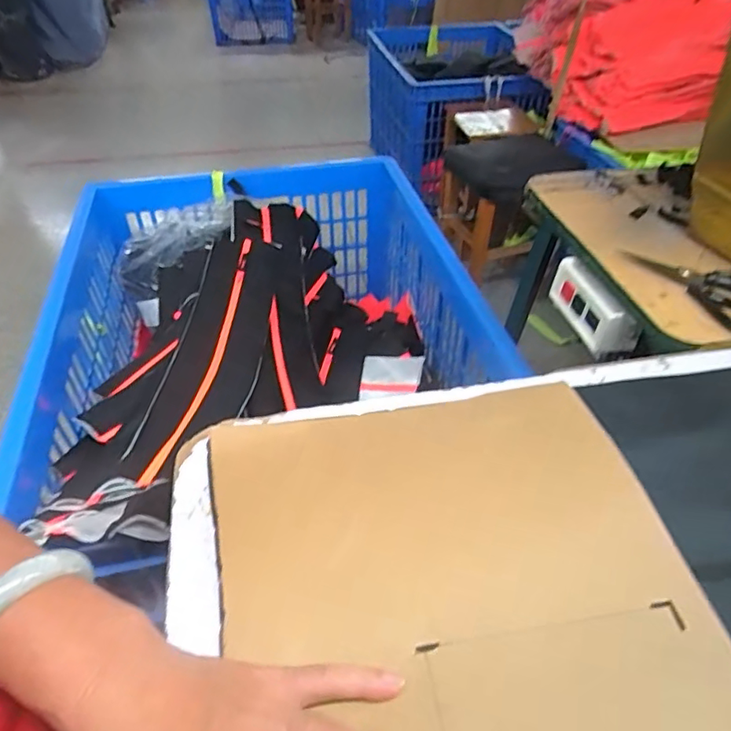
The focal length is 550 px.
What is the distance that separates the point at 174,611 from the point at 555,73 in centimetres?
177.8

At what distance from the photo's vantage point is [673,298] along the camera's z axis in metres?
0.513

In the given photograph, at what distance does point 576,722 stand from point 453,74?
1968mm

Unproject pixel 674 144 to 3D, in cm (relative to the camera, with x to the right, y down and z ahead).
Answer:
(84.9, -60.8, 150.2)

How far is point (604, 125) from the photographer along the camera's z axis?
1.463 m

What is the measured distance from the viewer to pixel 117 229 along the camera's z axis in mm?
1072

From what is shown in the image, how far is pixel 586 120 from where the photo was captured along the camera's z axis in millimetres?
1481

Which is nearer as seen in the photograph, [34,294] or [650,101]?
[650,101]

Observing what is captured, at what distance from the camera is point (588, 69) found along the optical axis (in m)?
1.516

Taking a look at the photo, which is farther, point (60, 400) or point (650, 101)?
point (650, 101)

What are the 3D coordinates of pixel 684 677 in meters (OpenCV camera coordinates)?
(0.163, 0.159, 0.280)

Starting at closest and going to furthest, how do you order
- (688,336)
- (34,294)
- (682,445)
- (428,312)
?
(682,445) → (688,336) → (428,312) → (34,294)

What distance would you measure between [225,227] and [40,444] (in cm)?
50.5

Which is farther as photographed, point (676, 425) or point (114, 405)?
point (114, 405)

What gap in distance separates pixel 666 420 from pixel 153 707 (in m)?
0.389

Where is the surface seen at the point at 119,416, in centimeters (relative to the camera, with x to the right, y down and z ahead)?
(-32.8, 6.9, 72.8)

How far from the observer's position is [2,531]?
0.273 m

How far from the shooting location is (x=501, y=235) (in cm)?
155.6

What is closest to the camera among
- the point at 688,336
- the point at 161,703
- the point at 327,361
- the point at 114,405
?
the point at 161,703

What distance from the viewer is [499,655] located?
0.287 metres

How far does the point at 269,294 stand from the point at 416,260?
290 millimetres

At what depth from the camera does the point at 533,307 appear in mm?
1505

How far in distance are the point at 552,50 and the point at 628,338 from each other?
4.392ft
